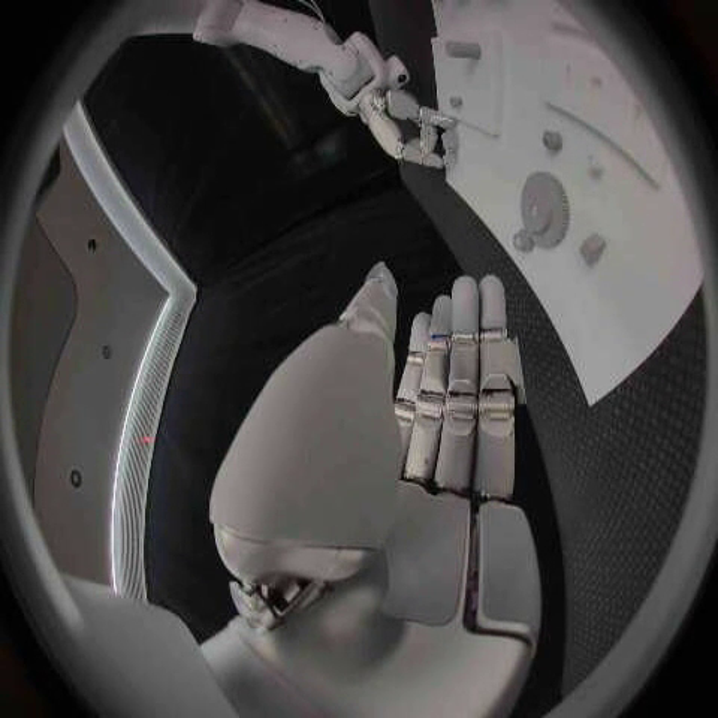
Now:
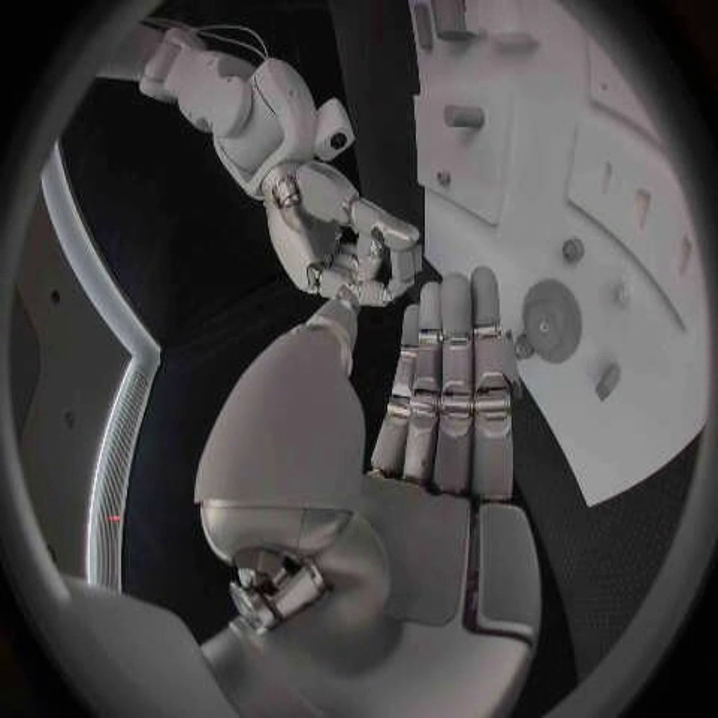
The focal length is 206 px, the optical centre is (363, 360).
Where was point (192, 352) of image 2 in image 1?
[228, 287]
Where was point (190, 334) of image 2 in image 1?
[227, 272]
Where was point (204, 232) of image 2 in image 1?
[241, 175]
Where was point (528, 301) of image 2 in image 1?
[523, 191]
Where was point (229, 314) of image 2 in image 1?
[265, 253]
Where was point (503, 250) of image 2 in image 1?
[505, 158]
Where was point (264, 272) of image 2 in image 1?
[299, 213]
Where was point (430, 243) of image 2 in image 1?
[451, 167]
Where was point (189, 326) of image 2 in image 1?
[225, 265]
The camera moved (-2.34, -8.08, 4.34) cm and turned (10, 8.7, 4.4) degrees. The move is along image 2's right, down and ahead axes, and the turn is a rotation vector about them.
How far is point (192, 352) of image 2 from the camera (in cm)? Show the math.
In image 1: (228, 287)
Lens distortion: too large to triangulate
Depth by eye: about 110.8 cm
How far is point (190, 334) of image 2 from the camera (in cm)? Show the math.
In image 1: (227, 272)
Lens distortion: too large to triangulate
Depth by eye: about 122.9 cm
